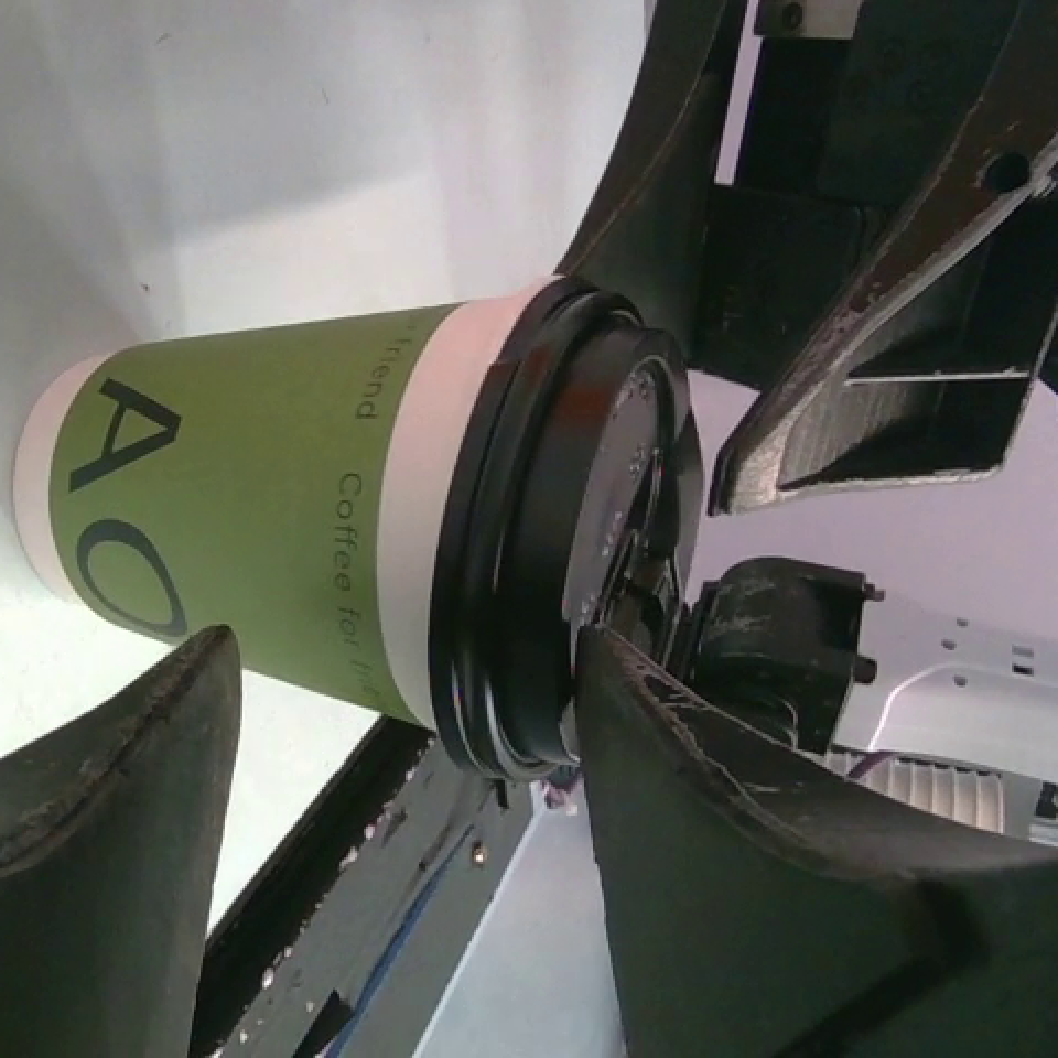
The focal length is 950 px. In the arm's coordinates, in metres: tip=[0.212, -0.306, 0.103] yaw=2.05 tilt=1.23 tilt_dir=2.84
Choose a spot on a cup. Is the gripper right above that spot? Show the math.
Cup: at (247, 530)
Spot straight below the gripper: (350, 638)
Error right in the picture ≈ -0.001 m
Error up in the picture ≈ 0.016 m
Picture right, in the arm's axes = (cos(yaw), sin(yaw)) = (cos(2.05), sin(2.05)) = (-0.461, 0.887)
Picture up, in the arm's axes = (-sin(yaw), cos(yaw)) = (-0.887, -0.461)
Move = error right * picture right + error up * picture up = -0.001 * (-0.461, 0.887) + 0.016 * (-0.887, -0.461) = (-0.014, -0.008) m
New position = tip + move = (0.212, -0.306) + (-0.014, -0.008) = (0.198, -0.314) m
Distance to move = sqrt((-0.014)^2 + (-0.008)^2) = 0.016 m
Lined up (within 0.02 m)? 0.016 < 0.02, so yes
